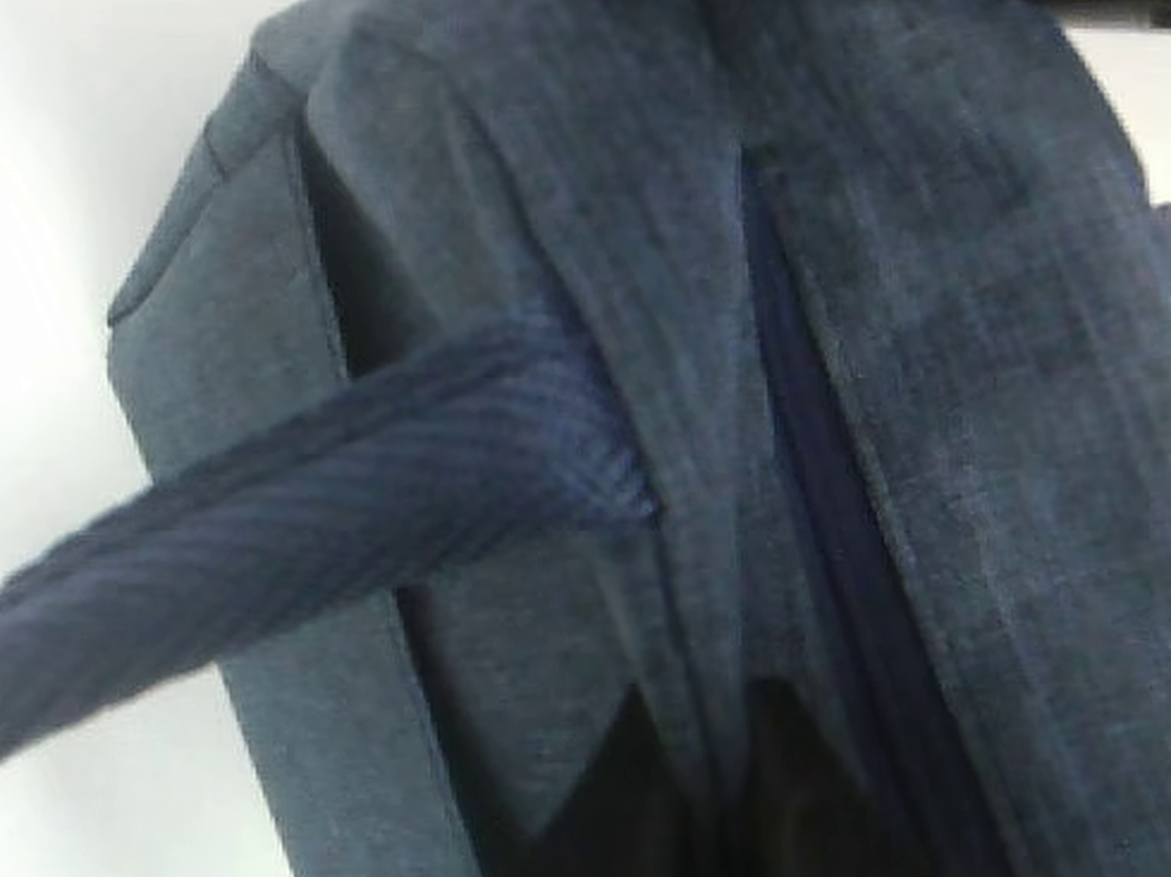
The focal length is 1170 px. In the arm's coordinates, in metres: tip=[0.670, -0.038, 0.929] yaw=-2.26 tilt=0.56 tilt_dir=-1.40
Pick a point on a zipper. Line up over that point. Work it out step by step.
Zipper: at (823, 519)
Going straight down, the gripper lands at: (444, 623)
Gap right in the image ≈ 0.004 m
Gap up in the image ≈ 0.024 m
Image right, in the arm's axes = (cos(yaw), sin(yaw)) = (cos(-2.26), sin(-2.26)) = (-0.636, -0.772)
Image up, in the arm's axes = (-sin(yaw), cos(yaw)) = (0.772, -0.636)
Move = gap right × image right + gap up × image up = 0.004 × (-0.636, -0.772) + 0.024 × (0.772, -0.636) = (0.016, -0.018) m
Goal = tip + move = (0.670, -0.038) + (0.016, -0.018) = (0.686, -0.056) m
Length of the move = √(0.016² + (-0.018)²) = 0.024 m
Lined up already (within 0.02 m)? 0.024 ≥ 0.02, so no
